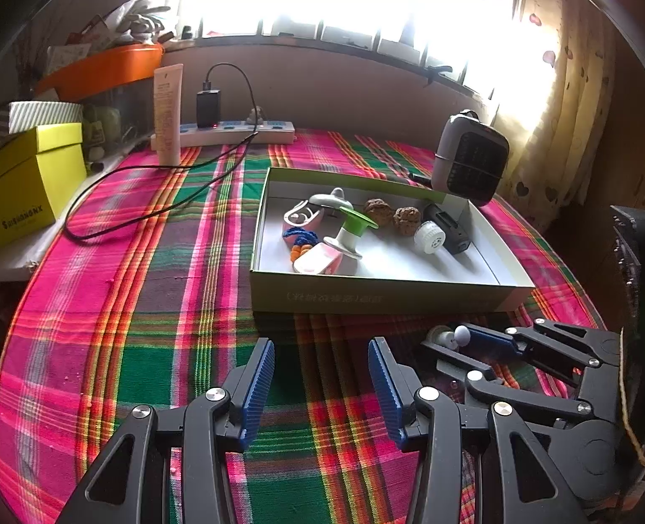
camera-nearest of the spot at column 216, row 81 and the spot at column 541, row 287: the spot at column 541, row 287
viewer distance to the spot at column 436, row 287: 15.6 centimeters
the spot at column 325, row 301 depth: 15.5 centimeters
